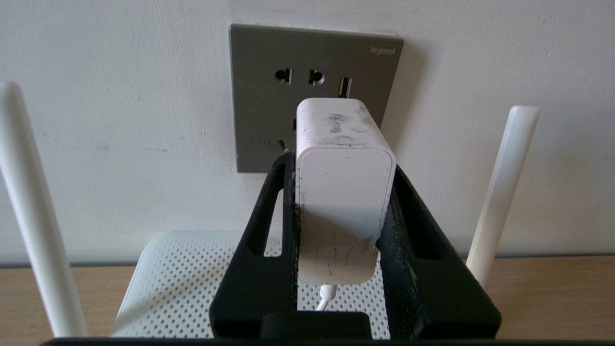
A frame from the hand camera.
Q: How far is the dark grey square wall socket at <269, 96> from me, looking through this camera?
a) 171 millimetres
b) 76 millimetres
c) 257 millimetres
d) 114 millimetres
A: a) 171 millimetres
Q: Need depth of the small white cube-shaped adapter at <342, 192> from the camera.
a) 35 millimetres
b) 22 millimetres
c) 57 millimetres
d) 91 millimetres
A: d) 91 millimetres
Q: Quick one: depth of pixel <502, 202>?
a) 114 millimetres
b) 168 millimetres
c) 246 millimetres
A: b) 168 millimetres
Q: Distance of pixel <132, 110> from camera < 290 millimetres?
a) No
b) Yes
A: b) Yes
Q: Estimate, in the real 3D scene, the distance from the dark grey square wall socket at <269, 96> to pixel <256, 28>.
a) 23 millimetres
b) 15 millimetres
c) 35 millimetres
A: c) 35 millimetres
